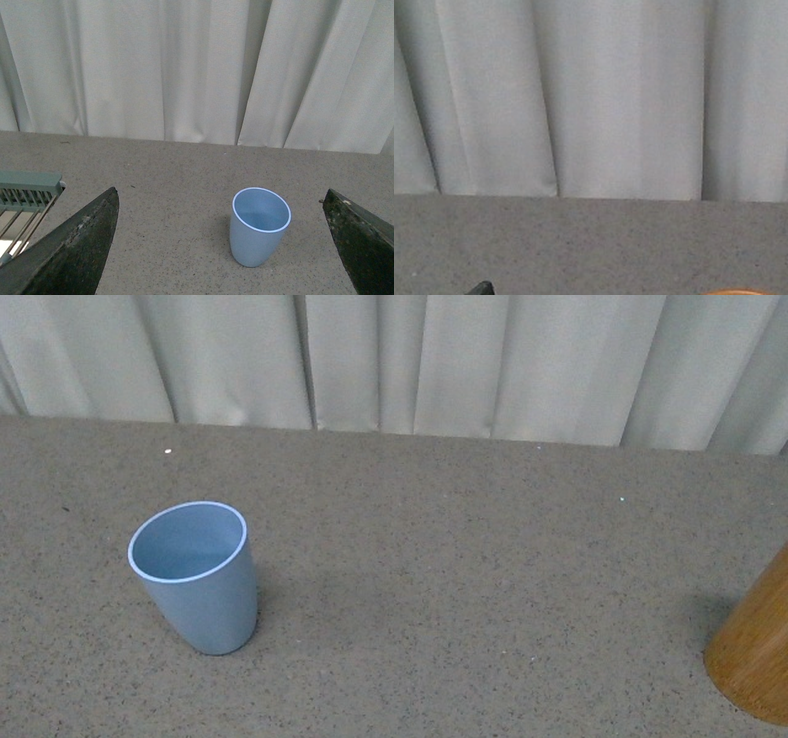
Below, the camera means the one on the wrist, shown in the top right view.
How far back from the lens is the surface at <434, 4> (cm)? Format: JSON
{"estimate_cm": 56.8}
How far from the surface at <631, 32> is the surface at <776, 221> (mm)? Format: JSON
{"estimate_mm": 255}
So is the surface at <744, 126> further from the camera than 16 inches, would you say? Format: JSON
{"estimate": true}
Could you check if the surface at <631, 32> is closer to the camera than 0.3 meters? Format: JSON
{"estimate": false}
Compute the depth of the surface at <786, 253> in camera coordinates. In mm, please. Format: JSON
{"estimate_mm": 529}
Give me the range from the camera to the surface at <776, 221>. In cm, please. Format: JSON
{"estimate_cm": 57.7}
